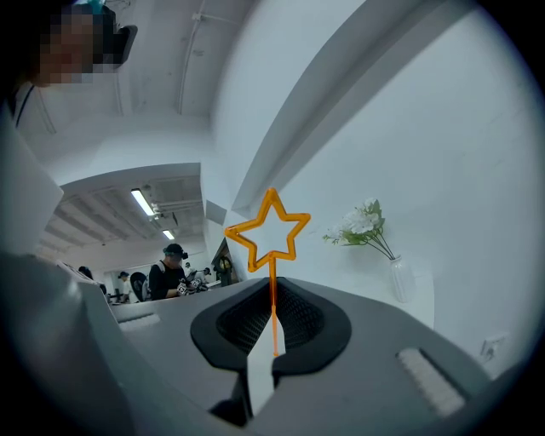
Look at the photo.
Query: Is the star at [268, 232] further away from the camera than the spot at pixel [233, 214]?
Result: No
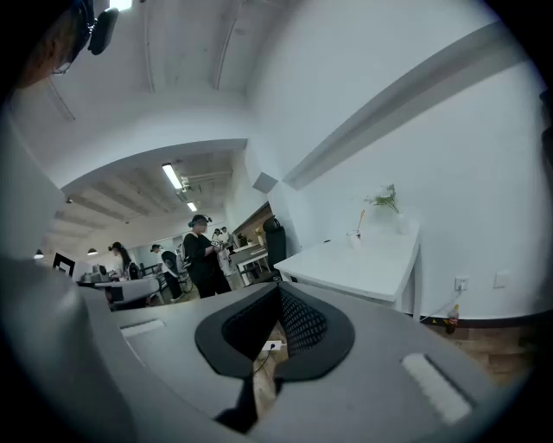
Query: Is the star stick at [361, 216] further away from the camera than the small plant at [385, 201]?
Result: Yes
